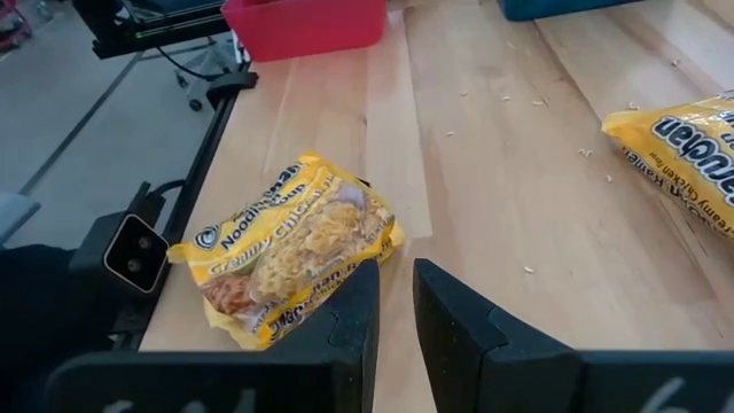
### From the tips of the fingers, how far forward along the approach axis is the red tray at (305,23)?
372 millimeters.

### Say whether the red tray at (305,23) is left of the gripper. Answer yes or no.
Yes.

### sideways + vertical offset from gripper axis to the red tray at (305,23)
Left by 78 millimeters, up by 106 millimeters.

